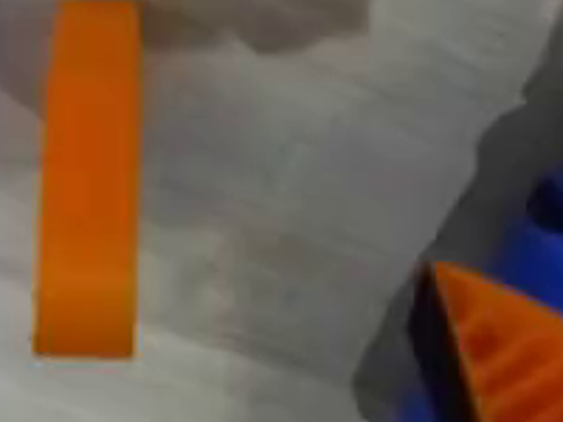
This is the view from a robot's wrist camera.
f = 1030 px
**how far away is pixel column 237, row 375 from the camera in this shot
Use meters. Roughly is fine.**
0.32 m or so.

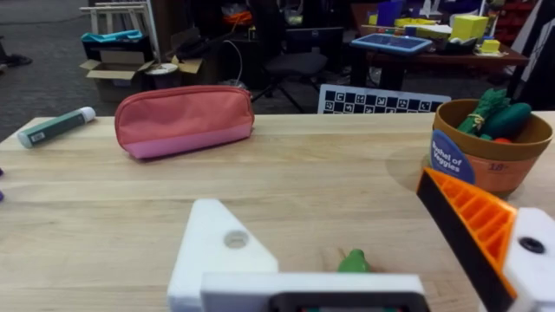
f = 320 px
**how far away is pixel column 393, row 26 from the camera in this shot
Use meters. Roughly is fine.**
2.00 m or so.

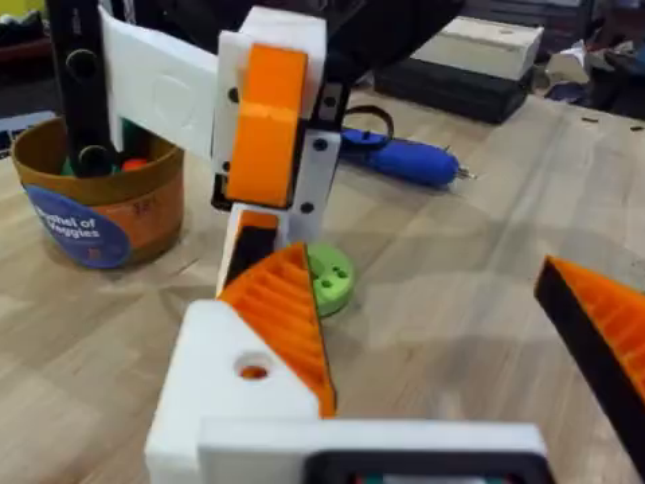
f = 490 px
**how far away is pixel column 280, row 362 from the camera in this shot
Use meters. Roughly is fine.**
0.13 m or so.

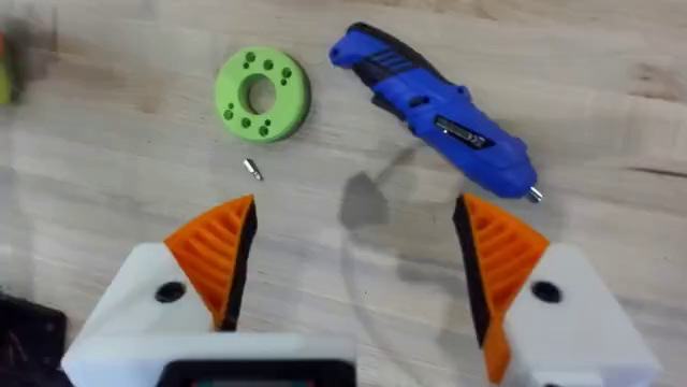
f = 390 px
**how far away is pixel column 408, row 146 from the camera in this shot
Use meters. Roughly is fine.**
0.36 m or so.

